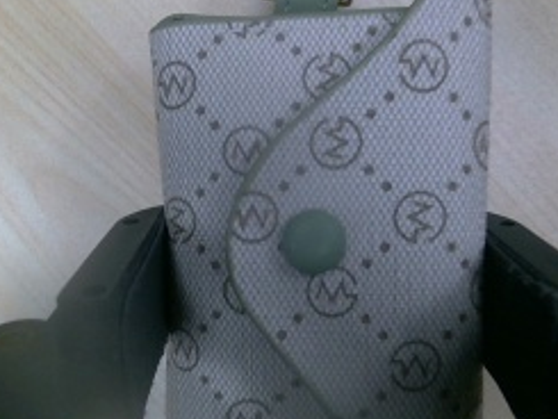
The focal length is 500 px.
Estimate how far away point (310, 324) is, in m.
0.078
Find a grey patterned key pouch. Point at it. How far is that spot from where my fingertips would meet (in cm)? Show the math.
Where the fingertips would meet: pixel (306, 249), depth ≈ 11.2 cm
Grey patterned key pouch: pixel (322, 247), depth ≈ 7.5 cm
Forward = object depth - fingertip depth = 7.5 - 11.2 = -3.7 cm
Right of the fingertips ≈ -0.1 cm
Down from the fingertips ≈ -0.3 cm
Straight-line distance = √(forward² + right² + down²) = √((-3.7)² + (-0.1)² + (-0.3)²) = 3.7 cm
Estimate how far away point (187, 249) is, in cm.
8.4
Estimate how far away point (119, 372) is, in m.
0.069
